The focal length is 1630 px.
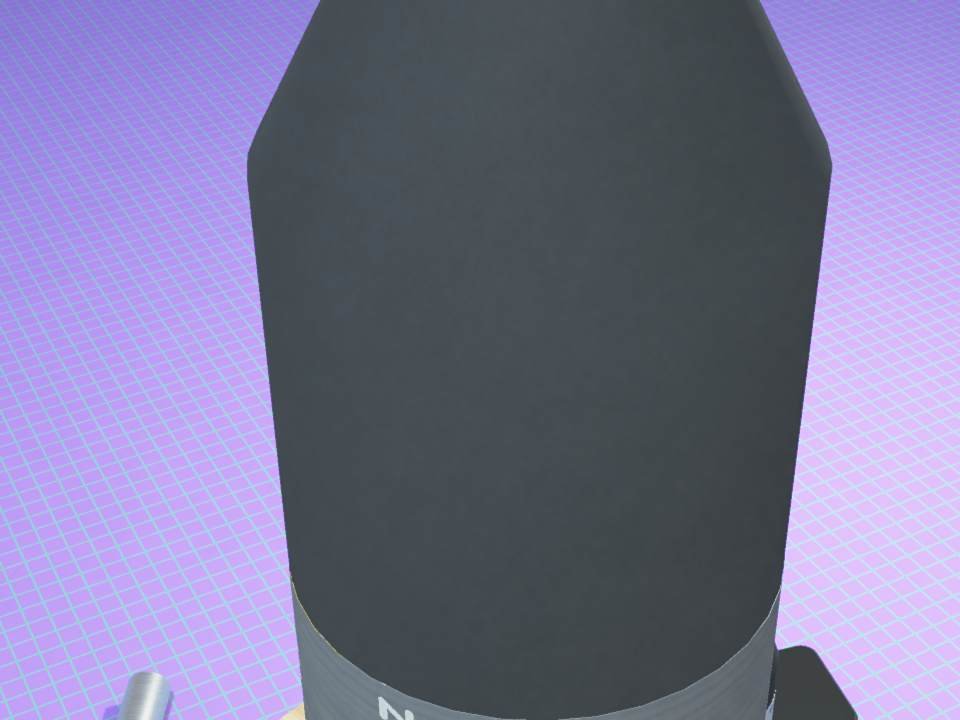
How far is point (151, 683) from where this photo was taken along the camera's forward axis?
100.0 cm

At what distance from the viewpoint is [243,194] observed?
1555mm

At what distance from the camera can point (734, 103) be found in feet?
0.716

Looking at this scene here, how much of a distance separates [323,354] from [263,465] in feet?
3.269

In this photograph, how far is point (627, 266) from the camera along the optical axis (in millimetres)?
212

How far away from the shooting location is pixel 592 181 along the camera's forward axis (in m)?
0.210

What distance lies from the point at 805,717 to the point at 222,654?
14.59 inches

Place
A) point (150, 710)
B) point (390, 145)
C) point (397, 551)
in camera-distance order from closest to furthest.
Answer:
point (390, 145) → point (397, 551) → point (150, 710)

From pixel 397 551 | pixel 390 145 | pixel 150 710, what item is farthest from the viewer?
pixel 150 710

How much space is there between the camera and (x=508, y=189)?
0.210 meters

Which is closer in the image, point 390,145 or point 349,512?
point 390,145

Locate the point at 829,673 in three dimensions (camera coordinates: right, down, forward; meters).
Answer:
(0.219, 0.196, 1.023)

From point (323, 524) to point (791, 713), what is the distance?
795 millimetres

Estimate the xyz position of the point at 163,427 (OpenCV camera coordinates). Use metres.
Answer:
(-0.243, 0.052, 1.256)

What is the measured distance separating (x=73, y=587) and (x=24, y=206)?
21.59 inches

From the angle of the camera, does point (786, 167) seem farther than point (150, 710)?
No

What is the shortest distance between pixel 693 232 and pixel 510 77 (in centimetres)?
3.2

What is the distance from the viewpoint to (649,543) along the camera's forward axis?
239mm

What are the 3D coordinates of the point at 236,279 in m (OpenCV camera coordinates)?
(-0.213, -0.071, 1.430)

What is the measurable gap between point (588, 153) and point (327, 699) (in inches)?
4.64

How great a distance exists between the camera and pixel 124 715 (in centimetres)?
98.0

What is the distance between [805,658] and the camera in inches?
40.69

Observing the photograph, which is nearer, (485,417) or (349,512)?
(485,417)
